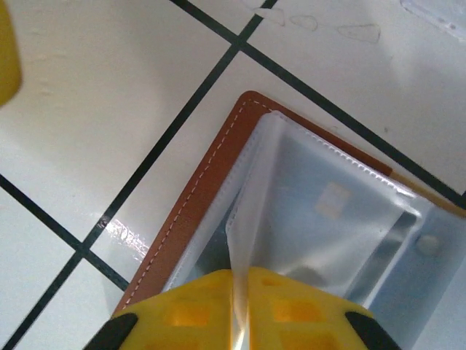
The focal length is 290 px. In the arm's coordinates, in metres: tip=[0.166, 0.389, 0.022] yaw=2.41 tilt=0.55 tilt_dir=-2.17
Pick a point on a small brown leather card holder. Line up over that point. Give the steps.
Small brown leather card holder: pixel (193, 204)
Where the gripper would land: (241, 275)
Gap right in the image ≈ -0.017 m
Gap up in the image ≈ 0.026 m
Image right, in the arm's axes = (cos(yaw), sin(yaw)) = (cos(2.41), sin(2.41)) = (-0.744, 0.668)
Image up, in the arm's axes = (-sin(yaw), cos(yaw)) = (-0.668, -0.744)
Move = gap right × image right + gap up × image up = -0.017 × (-0.744, 0.668) + 0.026 × (-0.668, -0.744) = (-0.005, -0.031) m
Goal = tip + move = (0.166, 0.389) + (-0.005, -0.031) = (0.161, 0.358) m
Length of the move = √((-0.005)² + (-0.031)²) = 0.031 m
Already lined up (within 0.02 m)? 0.031 ≥ 0.02, so no
